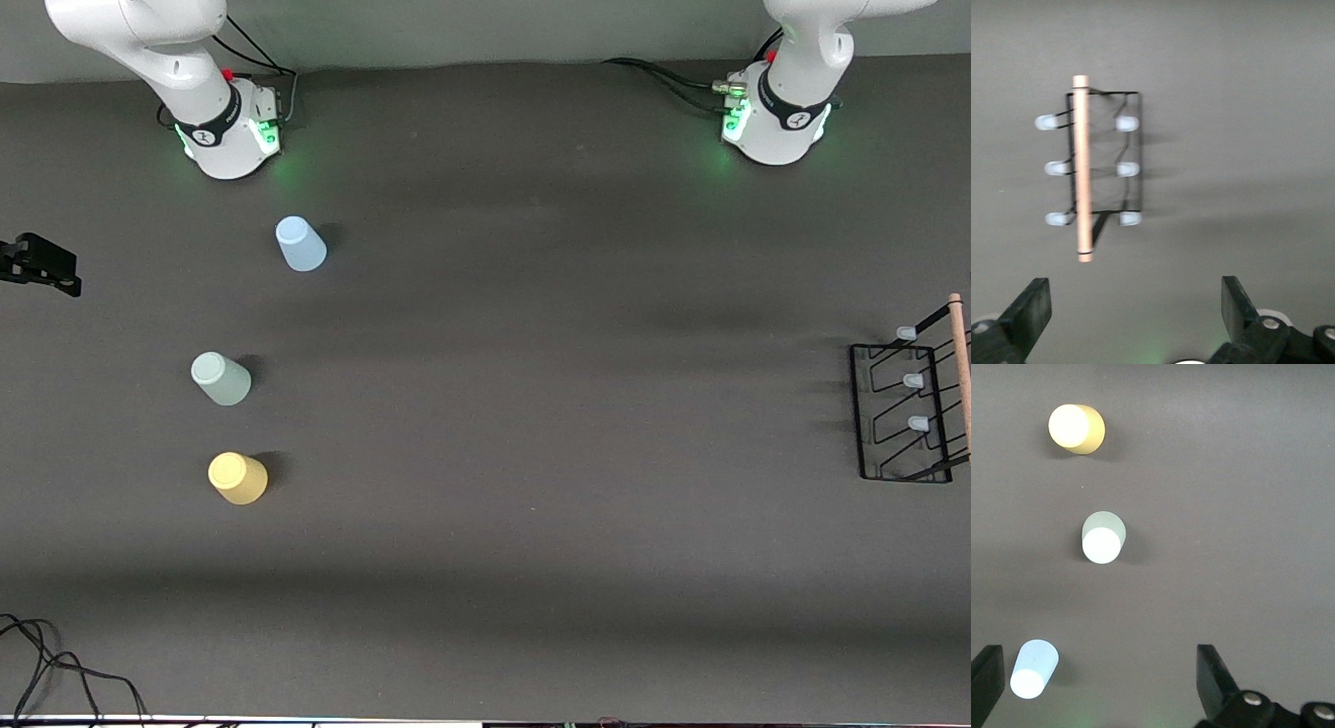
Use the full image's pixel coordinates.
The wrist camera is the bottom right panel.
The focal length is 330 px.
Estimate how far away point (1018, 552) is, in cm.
57.8
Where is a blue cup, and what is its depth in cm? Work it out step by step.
Pixel: (1034, 669)
Endpoints: (1022, 697), (1045, 640)
Size in pixels = √((1045 − 1022)² + (697 − 640)²) = 61 px
Physical size ≈ 10.6 cm
Distance = focal length × physical size ÷ size in pixels = 330 × 10.6 ÷ 61 = 57.3 cm
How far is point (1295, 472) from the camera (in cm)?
54.2
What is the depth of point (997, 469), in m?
0.545
